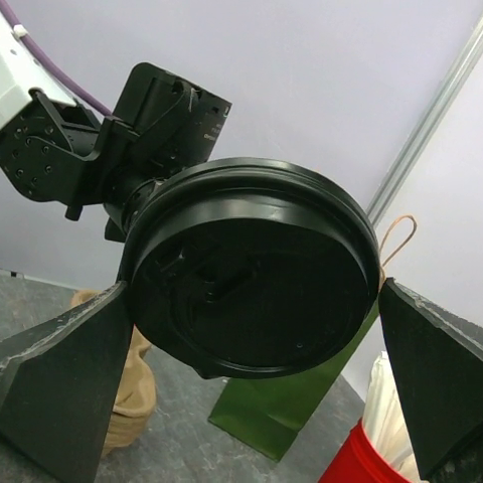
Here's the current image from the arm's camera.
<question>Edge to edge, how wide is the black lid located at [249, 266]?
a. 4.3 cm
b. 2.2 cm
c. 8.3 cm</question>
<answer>c</answer>
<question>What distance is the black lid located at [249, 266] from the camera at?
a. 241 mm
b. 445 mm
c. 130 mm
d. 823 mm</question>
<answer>c</answer>
